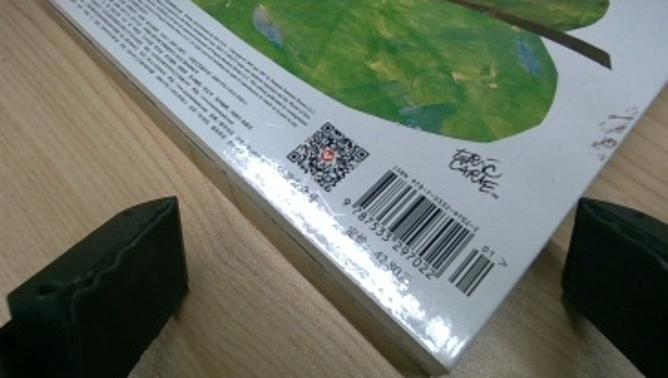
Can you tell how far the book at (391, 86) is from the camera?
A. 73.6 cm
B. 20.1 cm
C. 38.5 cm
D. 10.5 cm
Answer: D.
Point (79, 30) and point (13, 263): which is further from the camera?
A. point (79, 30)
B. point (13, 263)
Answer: A.
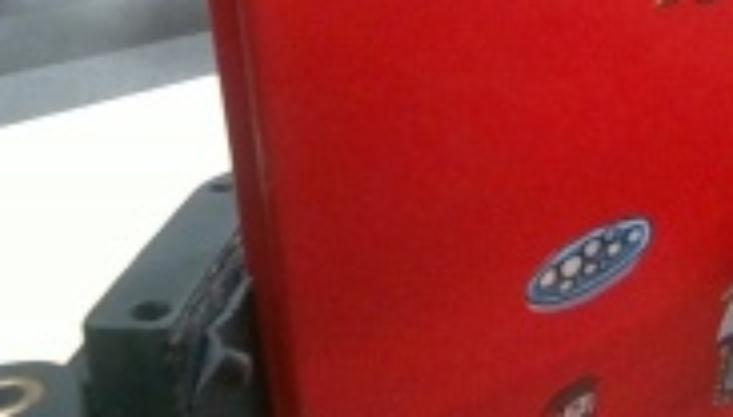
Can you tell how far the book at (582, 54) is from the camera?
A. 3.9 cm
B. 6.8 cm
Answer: B.
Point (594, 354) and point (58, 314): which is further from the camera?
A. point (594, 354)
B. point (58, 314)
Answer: B.
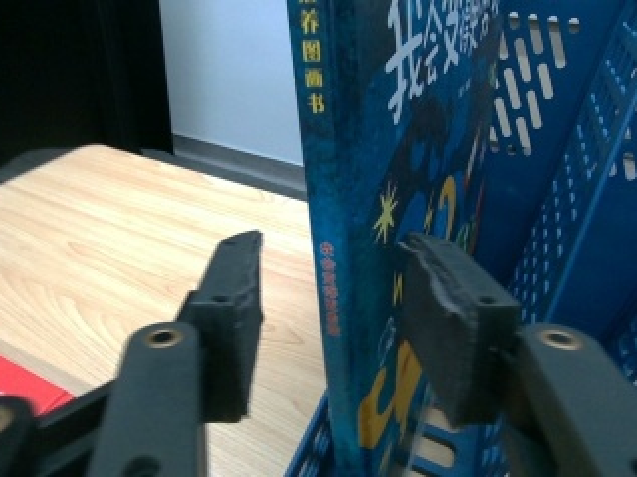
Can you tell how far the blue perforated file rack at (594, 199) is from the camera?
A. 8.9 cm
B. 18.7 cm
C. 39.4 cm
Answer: B.
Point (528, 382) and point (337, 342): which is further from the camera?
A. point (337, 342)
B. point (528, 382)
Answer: A.
